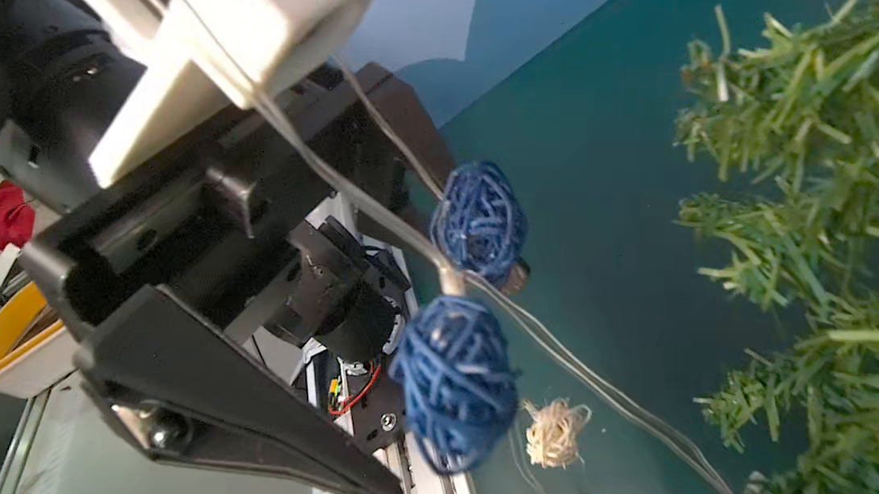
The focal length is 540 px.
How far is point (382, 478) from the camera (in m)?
0.146
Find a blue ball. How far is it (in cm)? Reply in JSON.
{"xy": [463, 426], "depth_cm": 11.8}
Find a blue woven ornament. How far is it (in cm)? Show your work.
Position in the image: (490, 211)
Edges: (459, 267), (504, 175)
Size in the image = √((504 − 459)² + (267 − 175)²) = 102 px
Actual size ≈ 2.9 cm
Depth = focal length × actual size ÷ size in the image = 540 × 2.9 ÷ 102 = 15.4 cm
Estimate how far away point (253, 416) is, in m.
0.136
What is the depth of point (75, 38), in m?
0.166
